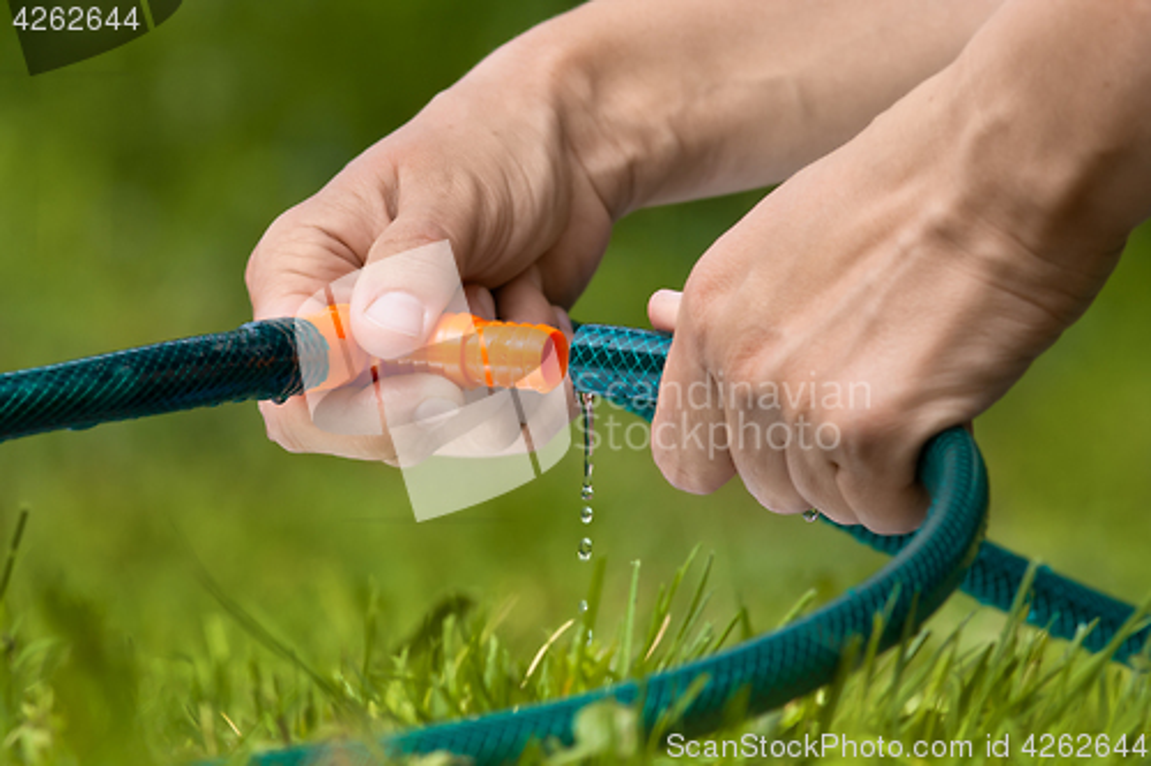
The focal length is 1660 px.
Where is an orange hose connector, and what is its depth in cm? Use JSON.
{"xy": [454, 353], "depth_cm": 38.9}
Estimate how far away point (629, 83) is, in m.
0.47
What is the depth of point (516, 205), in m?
0.44
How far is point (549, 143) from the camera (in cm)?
45.0
